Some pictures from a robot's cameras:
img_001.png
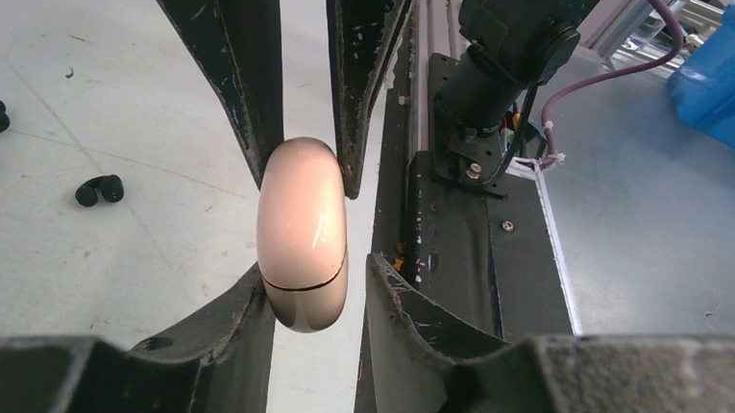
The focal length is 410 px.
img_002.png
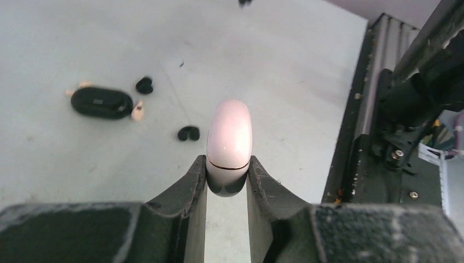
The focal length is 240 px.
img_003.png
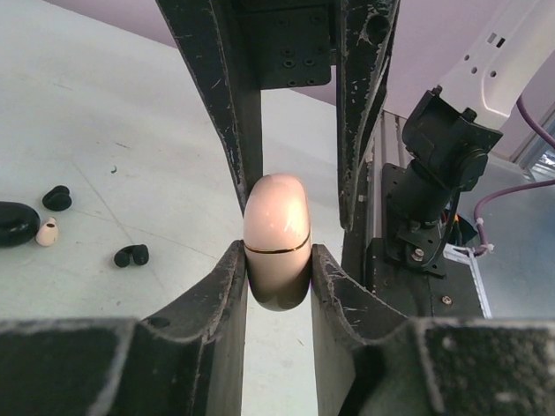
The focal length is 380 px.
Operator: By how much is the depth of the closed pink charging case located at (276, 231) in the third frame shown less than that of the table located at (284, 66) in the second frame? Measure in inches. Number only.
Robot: 10.7
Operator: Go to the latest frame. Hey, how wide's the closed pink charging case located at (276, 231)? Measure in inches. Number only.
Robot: 0.9
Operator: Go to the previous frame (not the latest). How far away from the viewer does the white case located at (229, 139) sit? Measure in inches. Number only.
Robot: 4.5
